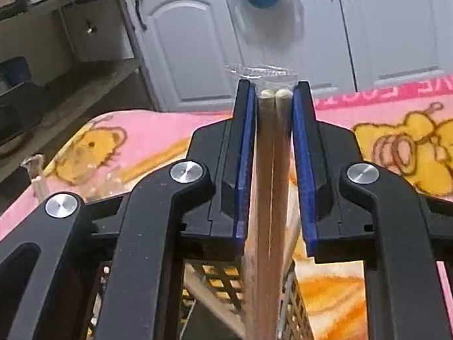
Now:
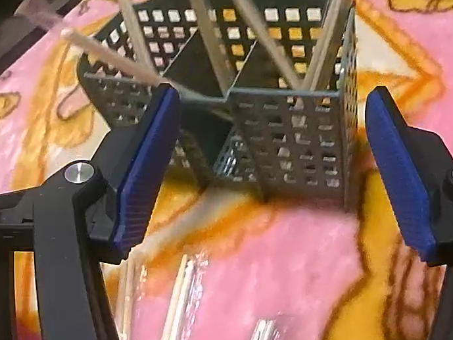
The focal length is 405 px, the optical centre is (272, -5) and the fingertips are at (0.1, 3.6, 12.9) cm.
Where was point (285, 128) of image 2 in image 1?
out of view
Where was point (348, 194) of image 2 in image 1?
out of view
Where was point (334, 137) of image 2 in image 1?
out of view
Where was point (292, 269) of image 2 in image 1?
out of view
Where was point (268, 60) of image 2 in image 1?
[212, 311]
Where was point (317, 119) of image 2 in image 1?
out of view
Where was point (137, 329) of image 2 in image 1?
out of view
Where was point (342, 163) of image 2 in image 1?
out of view
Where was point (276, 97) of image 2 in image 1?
out of view
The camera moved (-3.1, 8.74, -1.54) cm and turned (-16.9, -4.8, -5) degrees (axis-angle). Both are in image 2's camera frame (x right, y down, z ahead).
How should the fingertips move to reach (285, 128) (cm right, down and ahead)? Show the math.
In image 1: out of view, so can't triangulate
Estimated depth ≈ 21.7 cm
Right of the camera ≈ 0.7 cm
Down from the camera ≈ 7.4 cm
From the fingertips = (right, down, depth) - fingertips = (0.7, 7.4, 21.7) - (0.1, 3.6, 12.9) = (0.6, 3.8, 8.8) cm
Between the fingers? no
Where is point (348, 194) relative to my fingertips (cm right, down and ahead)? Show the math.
In image 1: out of view, so can't triangulate
Estimated depth ≈ 23.6 cm
Right of the camera ≈ 4.9 cm
Down from the camera ≈ 12.9 cm
From the fingertips = (right, down, depth) - fingertips = (4.9, 12.9, 23.6) - (0.1, 3.6, 12.9) = (4.8, 9.3, 10.7) cm
Between the fingers? no
